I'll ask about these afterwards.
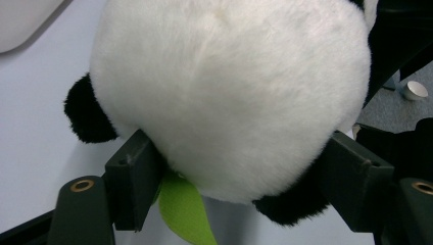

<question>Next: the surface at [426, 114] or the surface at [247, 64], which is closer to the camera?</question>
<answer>Looking at the surface at [426, 114] and the surface at [247, 64], what sits nearer the lens is the surface at [247, 64].</answer>
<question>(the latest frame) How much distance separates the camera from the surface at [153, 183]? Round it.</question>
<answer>Relative to the camera, the surface at [153, 183] sits at a depth of 0.08 metres.</answer>
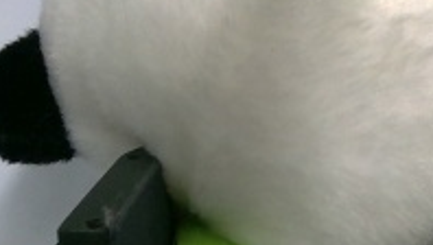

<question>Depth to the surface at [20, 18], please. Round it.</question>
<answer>The camera sees the surface at [20, 18] at a depth of 0.25 metres.</answer>
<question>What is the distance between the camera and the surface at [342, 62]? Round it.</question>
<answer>The z-distance from the camera to the surface at [342, 62] is 0.08 metres.</answer>
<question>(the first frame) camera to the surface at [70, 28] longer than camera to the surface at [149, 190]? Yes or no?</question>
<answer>Yes.</answer>
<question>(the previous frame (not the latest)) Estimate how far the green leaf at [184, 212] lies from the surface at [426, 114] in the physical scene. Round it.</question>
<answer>The distance of the surface at [426, 114] from the green leaf at [184, 212] is about 1.69 metres.</answer>
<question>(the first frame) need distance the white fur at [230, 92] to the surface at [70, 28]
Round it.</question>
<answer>The surface at [70, 28] lies at a distance from the white fur at [230, 92] of about 0.22 metres.</answer>
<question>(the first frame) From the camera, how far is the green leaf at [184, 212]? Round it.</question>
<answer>The distance between the lens and the green leaf at [184, 212] is 0.08 metres.</answer>
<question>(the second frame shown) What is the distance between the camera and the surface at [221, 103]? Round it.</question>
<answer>Along the camera's viewing axis, the surface at [221, 103] is 0.09 metres out.</answer>
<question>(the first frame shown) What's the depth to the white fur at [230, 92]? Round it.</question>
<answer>Measured from the camera, the white fur at [230, 92] is 0.07 metres away.</answer>
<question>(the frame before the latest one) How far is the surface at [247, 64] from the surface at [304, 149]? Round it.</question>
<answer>Straight-line distance, the surface at [247, 64] to the surface at [304, 149]: 0.04 metres.</answer>
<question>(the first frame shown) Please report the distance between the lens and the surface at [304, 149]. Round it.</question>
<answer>From the lens, the surface at [304, 149] is about 0.07 metres away.</answer>
